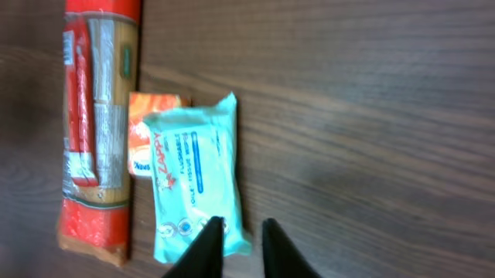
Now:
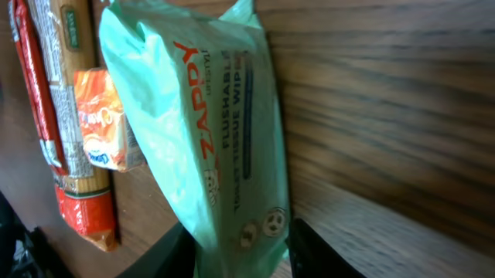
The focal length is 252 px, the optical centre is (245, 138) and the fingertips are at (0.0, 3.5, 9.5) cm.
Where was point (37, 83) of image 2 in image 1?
[84, 100]
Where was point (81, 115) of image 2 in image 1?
[135, 129]
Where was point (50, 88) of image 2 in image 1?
[95, 106]
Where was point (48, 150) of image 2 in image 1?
[84, 161]
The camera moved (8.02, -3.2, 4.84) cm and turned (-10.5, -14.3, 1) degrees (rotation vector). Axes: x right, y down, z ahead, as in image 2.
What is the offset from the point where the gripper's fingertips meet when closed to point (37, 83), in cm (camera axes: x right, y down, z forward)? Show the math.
In image 1: (84, 100)
Lens distortion: small
With the camera's turn undone = (84, 100) rotated by (10.5, 14.3, -1) degrees = (156, 60)
Shift in x = 156 − 37 = 119 px
Pixels from centre = 156 − 245 = -89 px
Depth = (focal length × move right − pixels from centre × move ahead) / shift = (252 × 8.02 − (-89) × 4.84) / 119 = (2021.04 − (-430.76)) / 119 = 2451.8 / 119 = 20.6 cm
Right of the camera ≈ -17.2 cm
Down from the camera ≈ -4.6 cm
Offset = (right, down, depth) − fingertips = (-17.2, -4.6, 20.6) − (0.0, 3.5, 9.5) = (-17.2, -8.1, 11.1) cm
If I closed now, would that point be between the fingertips? no
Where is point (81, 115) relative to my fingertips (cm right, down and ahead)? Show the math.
In image 1: (135, 129)
Lens distortion: small
With the camera's turn undone = (135, 129) rotated by (10.5, 14.3, -1) degrees = (202, 85)
Shift in x = 202 − 81 = 121 px
Pixels from centre = 202 − 245 = -43 px
Depth = (focal length × move right − pixels from centre × move ahead) / shift = (252 × 8.02 − (-43) × 4.84) / 121 = (2021.04 − (-208.12)) / 121 = 2229.16 / 121 = 18.4 cm
Right of the camera = (x − centre x) × depth / focal length = (81 − 245) × 18.4 / 252 = -12.0 cm
Down from the camera = (y − centre y) × depth / focal length = (115 − 138) × 18.4 / 252 = -1.7 cm
Offset = (right, down, depth) − fingertips = (-12.0, -1.7, 18.4) − (0.0, 3.5, 9.5) = (-12.0, -5.2, 8.9) cm
If I closed now, would that point be between the fingertips? no
